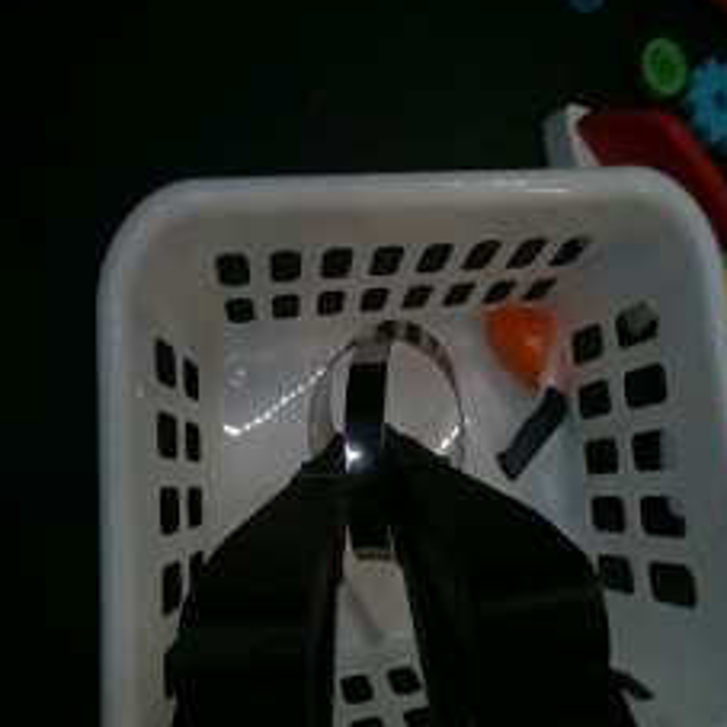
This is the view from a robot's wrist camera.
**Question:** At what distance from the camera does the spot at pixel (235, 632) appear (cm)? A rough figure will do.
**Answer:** 7 cm

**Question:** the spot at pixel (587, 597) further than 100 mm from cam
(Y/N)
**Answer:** N

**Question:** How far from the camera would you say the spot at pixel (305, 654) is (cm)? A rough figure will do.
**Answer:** 7 cm

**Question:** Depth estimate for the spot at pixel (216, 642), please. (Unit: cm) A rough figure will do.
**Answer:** 7 cm

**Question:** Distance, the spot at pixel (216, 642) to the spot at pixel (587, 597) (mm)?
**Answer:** 53 mm

